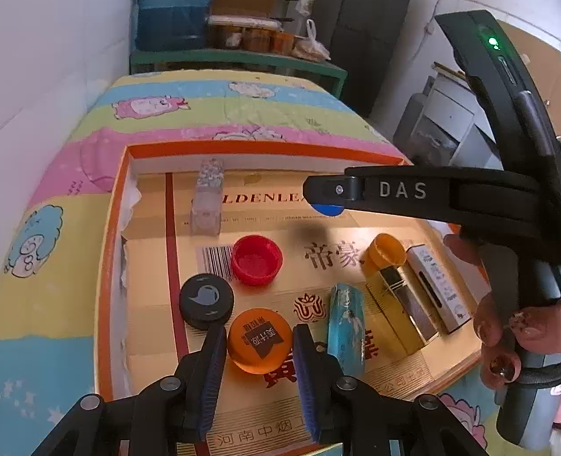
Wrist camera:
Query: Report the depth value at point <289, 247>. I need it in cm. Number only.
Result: 18.7
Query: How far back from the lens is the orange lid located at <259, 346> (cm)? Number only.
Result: 11.1
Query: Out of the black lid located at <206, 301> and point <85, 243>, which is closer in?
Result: black lid located at <206, 301>
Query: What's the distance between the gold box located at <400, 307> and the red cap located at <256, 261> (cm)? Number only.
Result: 9.8
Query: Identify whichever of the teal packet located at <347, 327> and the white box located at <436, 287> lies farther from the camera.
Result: white box
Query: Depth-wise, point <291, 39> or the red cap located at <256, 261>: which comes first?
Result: red cap located at <256, 261>
